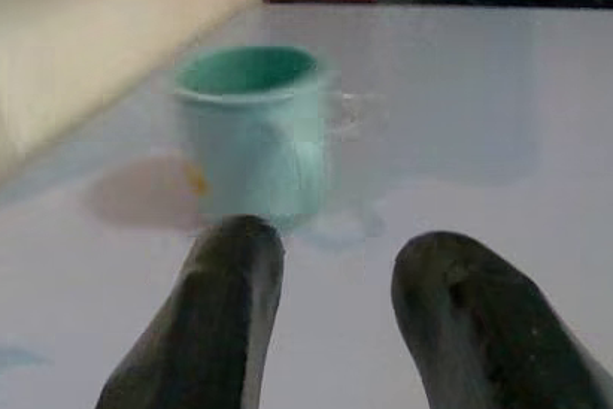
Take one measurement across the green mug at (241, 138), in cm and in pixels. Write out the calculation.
Actual size ~ 7.3 cm
Edges: (184, 138), (327, 138)
Size in the image = 327 - 184 = 143 px
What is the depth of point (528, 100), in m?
0.448
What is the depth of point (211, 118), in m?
0.287
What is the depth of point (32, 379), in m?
0.250
